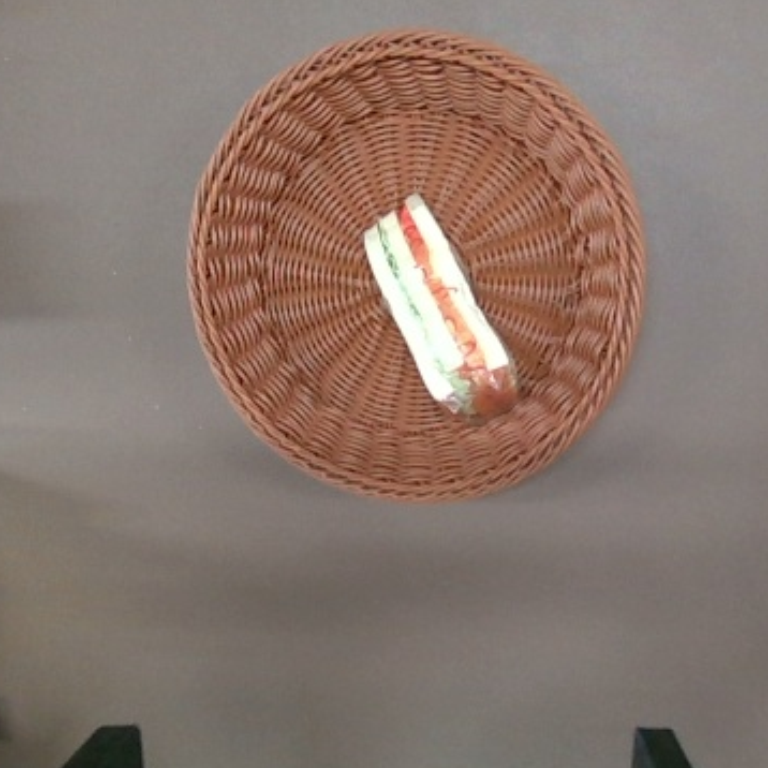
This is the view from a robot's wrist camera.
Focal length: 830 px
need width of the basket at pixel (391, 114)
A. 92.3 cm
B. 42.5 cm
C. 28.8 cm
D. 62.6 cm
C

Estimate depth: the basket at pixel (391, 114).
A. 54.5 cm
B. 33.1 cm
A

